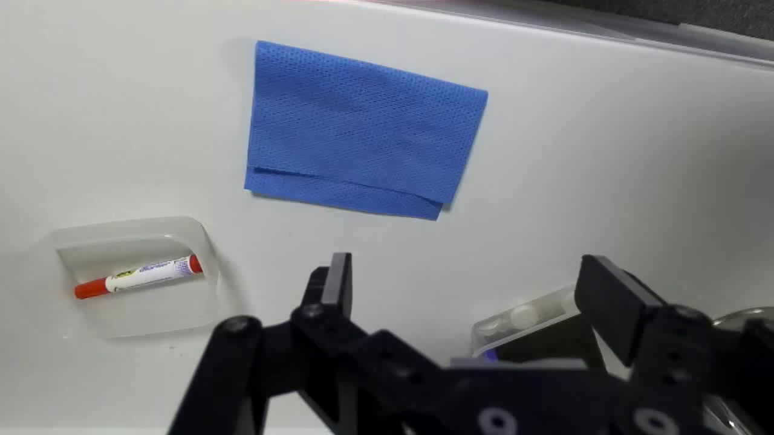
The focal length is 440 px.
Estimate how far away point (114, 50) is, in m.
0.332
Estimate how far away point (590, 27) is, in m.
0.356
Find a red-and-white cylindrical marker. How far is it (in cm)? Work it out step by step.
Pixel: (184, 266)
Edge pixels: (74, 292), (199, 263)
Size in the image = √((199 - 74)² + (292 - 263)²) = 128 px
Real size ≈ 12.3 cm
Depth = focal length × real size / size in the image = 440 × 12.3 / 128 = 42.3 cm
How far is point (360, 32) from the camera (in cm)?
34.0
